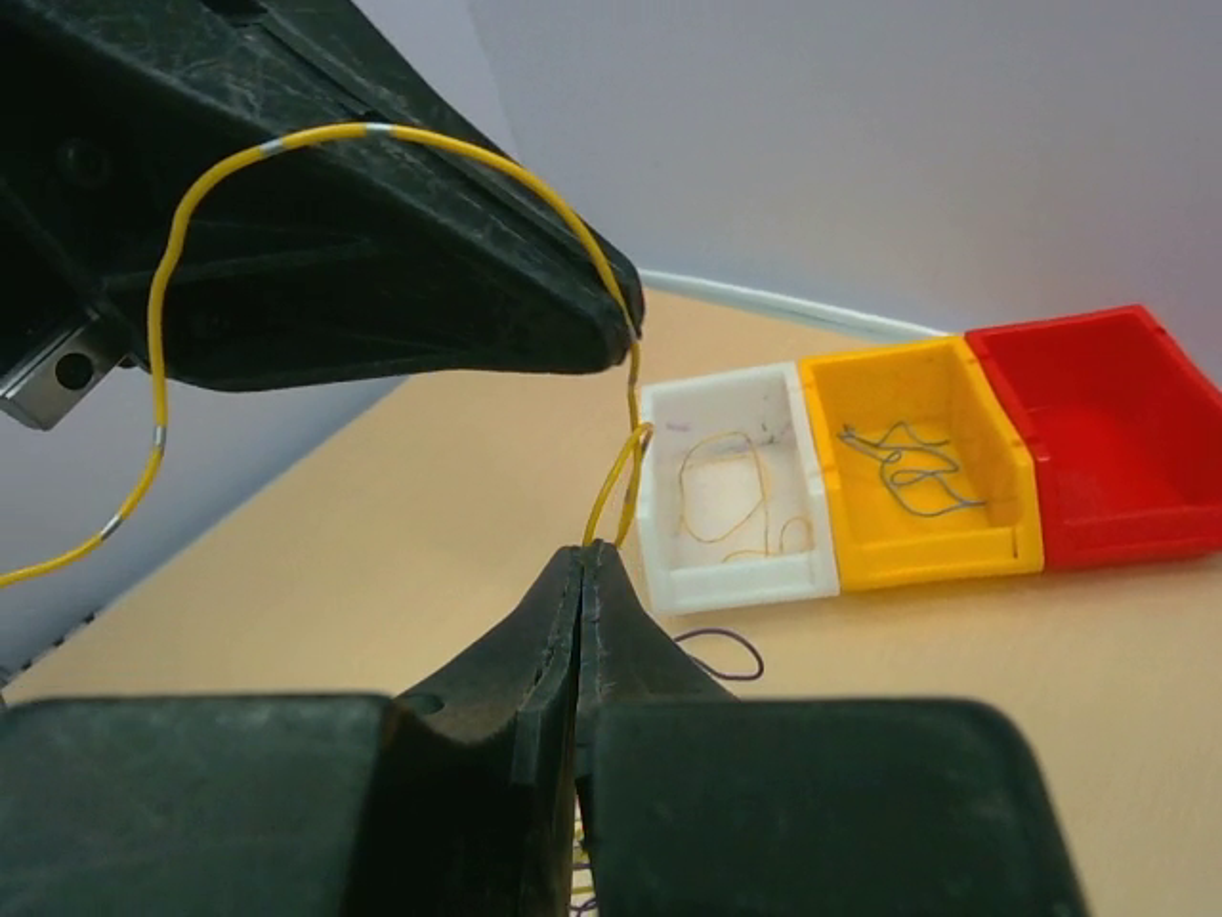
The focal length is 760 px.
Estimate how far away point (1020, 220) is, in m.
0.568
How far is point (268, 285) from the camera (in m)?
0.131
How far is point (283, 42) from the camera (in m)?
0.102
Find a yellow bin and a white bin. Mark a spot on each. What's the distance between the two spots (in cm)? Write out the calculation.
Yellow bin: pixel (923, 457), depth: about 55.7 cm
White bin: pixel (697, 572), depth: about 48.6 cm
Difference in the image plane: about 19.0 cm
Depth difference = 55.7 - 48.6 = 7.1 cm
Distance = sqrt(difference in the image plane^2 + depth difference^2) = sqrt(19.0^2 + 7.1^2) = 20.3 cm
